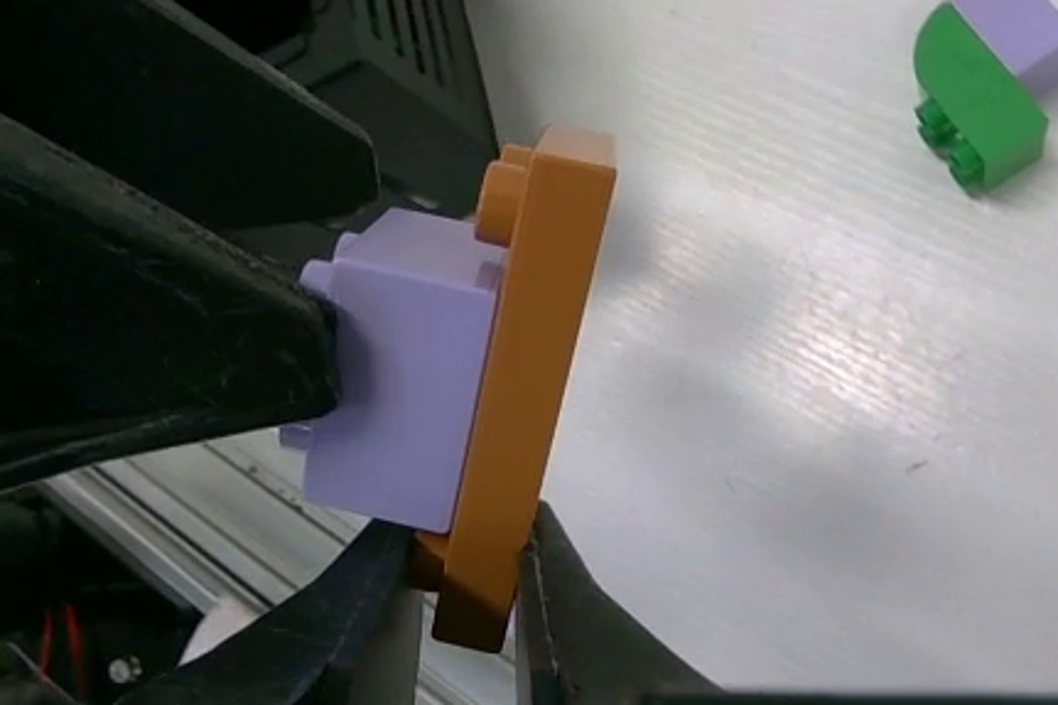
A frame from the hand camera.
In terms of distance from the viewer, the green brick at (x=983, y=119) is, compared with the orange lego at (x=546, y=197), farther.
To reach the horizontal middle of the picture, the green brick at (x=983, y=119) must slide left.
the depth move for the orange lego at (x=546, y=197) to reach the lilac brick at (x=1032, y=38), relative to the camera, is farther
